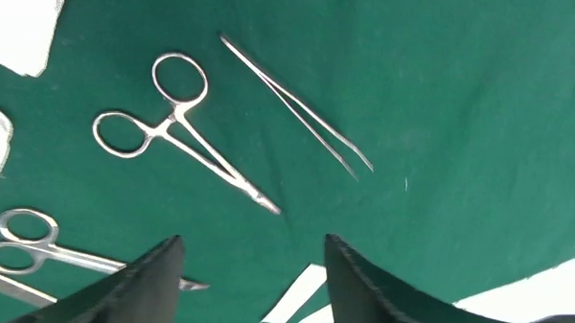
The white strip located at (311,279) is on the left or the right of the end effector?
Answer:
Right
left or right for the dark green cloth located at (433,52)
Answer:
Right
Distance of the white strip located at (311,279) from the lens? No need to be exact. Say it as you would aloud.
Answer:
Two hundred ninety-three millimetres
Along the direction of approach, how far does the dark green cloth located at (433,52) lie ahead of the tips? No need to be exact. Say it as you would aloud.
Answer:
One hundred eight millimetres
